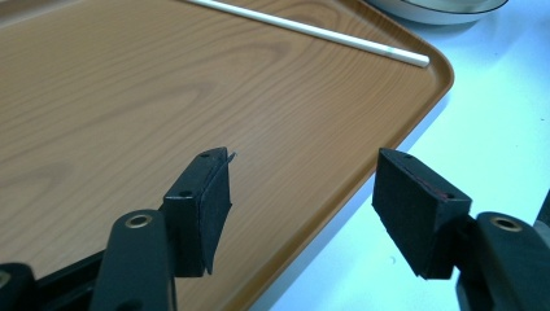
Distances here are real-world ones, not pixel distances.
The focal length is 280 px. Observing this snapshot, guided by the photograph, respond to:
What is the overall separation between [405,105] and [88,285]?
219 millimetres

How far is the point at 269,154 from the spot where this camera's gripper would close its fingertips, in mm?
67

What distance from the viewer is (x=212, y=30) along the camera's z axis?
9.02 inches

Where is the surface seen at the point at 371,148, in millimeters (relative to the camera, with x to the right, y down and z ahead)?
(66, -5, 192)

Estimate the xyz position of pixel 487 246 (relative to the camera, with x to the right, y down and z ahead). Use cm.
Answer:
(4.6, 2.0, 6.0)

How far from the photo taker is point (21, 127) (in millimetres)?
166

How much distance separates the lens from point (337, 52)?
23.6cm

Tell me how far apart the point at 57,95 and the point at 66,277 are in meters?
0.165

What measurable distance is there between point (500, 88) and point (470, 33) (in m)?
0.073

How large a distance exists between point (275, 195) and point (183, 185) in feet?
0.310

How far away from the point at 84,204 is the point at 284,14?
0.214 m

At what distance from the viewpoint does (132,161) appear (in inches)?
6.49

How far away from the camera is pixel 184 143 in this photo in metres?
0.175

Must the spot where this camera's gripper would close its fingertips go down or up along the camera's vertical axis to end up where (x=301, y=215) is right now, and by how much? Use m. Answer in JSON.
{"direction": "down", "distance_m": 0.027}

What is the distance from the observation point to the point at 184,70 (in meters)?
0.204

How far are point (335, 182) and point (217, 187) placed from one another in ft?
0.342

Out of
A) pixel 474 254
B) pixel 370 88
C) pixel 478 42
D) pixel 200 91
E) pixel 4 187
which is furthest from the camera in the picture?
pixel 478 42

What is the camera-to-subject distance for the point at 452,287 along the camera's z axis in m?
0.155

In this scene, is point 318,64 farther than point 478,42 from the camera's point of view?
No

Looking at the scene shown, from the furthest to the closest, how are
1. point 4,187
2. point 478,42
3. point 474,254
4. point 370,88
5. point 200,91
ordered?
1. point 478,42
2. point 370,88
3. point 200,91
4. point 4,187
5. point 474,254

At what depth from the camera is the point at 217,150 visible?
0.099 meters

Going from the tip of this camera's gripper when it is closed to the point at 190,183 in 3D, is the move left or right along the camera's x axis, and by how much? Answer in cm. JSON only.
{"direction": "left", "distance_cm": 3.3}

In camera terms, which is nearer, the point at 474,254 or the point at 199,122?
the point at 474,254

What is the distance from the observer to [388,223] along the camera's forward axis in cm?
9.5

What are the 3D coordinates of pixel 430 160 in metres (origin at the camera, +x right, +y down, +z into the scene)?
(0.108, 0.003, 0.196)

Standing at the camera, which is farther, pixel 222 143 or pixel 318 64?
pixel 318 64

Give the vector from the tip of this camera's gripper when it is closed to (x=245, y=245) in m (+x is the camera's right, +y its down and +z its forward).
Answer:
(-0.025, 0.040, 0.036)
